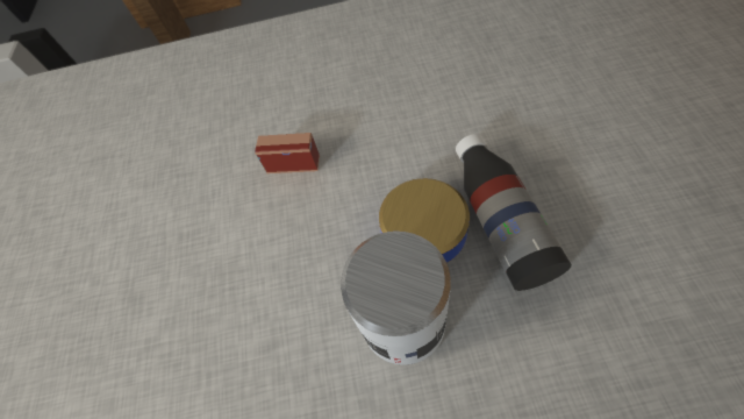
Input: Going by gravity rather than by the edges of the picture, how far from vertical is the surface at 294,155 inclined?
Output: 2°
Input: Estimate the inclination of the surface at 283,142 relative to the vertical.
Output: 90°
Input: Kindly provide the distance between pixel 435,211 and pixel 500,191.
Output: 6.1 cm
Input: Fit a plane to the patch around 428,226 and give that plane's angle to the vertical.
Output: 90°
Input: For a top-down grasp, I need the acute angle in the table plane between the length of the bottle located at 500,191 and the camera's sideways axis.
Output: 74°
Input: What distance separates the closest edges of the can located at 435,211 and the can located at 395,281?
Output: 1.5 cm
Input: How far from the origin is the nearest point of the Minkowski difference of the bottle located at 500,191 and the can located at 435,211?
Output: 0.7 cm
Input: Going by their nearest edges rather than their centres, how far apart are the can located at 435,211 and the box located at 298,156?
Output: 9.9 cm
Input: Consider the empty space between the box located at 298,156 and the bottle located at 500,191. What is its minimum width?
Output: 15.4 cm
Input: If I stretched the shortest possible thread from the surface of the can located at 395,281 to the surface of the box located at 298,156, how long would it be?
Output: 16.0 cm
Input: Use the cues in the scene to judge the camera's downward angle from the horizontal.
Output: 59°
